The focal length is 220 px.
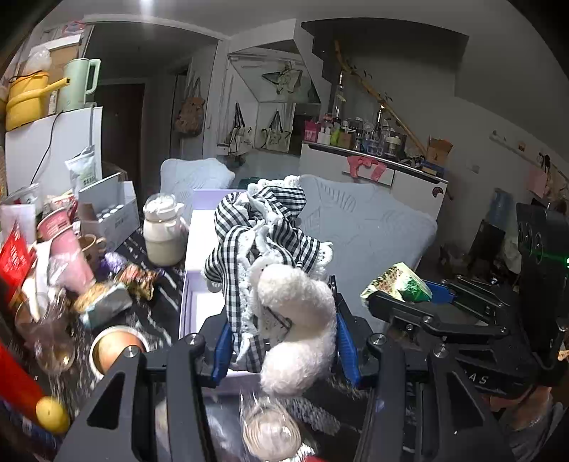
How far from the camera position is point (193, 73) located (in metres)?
1.69

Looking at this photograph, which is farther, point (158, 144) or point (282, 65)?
point (158, 144)

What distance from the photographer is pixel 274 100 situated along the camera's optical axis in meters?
2.14

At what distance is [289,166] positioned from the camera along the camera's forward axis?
217.7 centimetres

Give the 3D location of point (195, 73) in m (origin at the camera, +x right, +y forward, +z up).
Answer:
(-0.938, 1.674, 1.772)

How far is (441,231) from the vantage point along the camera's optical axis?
6.448ft

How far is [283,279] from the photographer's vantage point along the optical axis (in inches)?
2.81

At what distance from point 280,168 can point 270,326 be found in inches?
90.74

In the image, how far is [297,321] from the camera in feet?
0.26

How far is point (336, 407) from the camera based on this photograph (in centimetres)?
23.5

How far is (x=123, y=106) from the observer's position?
2256 millimetres

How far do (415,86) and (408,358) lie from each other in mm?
2162

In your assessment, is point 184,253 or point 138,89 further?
point 138,89

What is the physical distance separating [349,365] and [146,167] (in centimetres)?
393.6

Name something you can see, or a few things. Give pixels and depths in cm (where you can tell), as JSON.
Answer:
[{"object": "white plush toy", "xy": [295, 320], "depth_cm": 7.9}, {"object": "open lilac box", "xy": [199, 302], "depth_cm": 38.3}, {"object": "white carton", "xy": [110, 209], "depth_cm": 49.6}, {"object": "cream ceramic jar", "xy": [163, 231], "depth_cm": 41.8}, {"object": "metal bowl", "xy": [117, 348]}, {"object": "yellow ball", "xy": [54, 413]}]

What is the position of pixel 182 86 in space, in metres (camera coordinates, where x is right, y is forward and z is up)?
(-1.336, 2.131, 2.047)

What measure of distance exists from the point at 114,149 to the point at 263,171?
8.421 ft

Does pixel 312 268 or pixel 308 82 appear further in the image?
pixel 308 82
